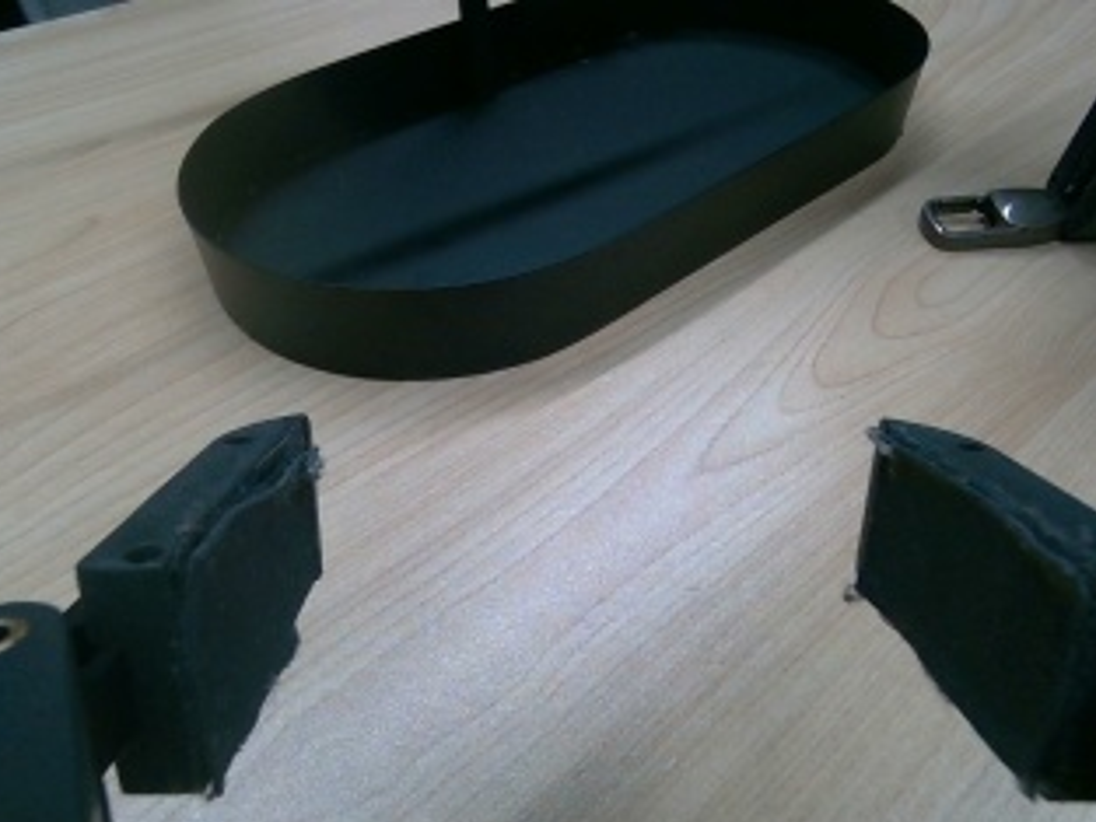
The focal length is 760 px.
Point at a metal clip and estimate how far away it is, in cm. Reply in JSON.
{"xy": [1010, 218], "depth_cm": 23.7}
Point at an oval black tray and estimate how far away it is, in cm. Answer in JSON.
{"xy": [453, 197], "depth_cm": 27.0}
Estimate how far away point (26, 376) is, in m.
0.21
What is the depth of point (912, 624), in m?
0.09
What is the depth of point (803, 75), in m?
0.34
